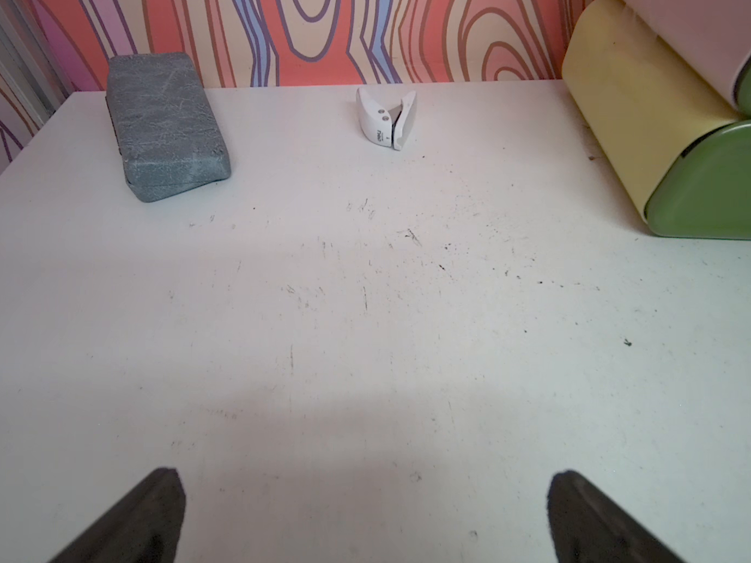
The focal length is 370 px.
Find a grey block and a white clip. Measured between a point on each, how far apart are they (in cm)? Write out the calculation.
Grey block: pixel (170, 139), depth ≈ 25.8 cm
White clip: pixel (385, 125), depth ≈ 29.0 cm
Gap in the image plane ≈ 15.4 cm
Depth gap = 29.0 − 25.8 = 3.2 cm
Straight-line distance = √(gap in the image plane² + depth gap²) = √(15.4² + 3.2²) = 15.7 cm
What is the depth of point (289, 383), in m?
0.182
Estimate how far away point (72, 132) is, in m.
0.316
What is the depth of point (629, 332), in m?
0.200
